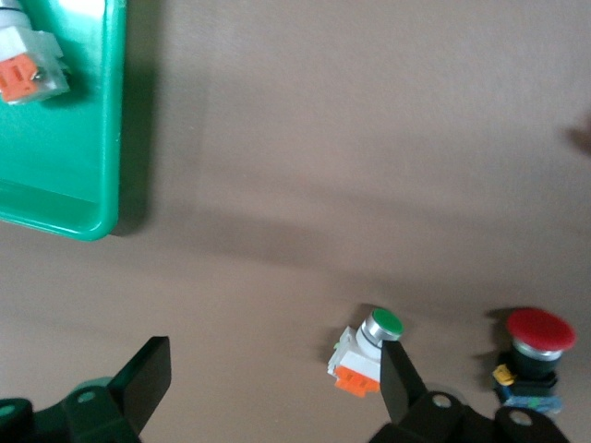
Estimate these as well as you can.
Query: Which has more distance from the camera: the point at 340,77 or the point at 46,209?
(A) the point at 340,77
(B) the point at 46,209
Result: B
Query: Depth estimate for the point at 128,50, please.
(A) 0.395 metres
(B) 0.222 metres
Result: B
Query: How far does the point at 278,149 lie from the point of view of this shot?
(A) 0.235 metres
(B) 0.756 metres
(C) 0.421 metres
Result: A
Query: What depth does the camera see the point at 30,123 at?
(A) 0.248 metres
(B) 0.476 metres
(C) 0.914 metres
Result: A
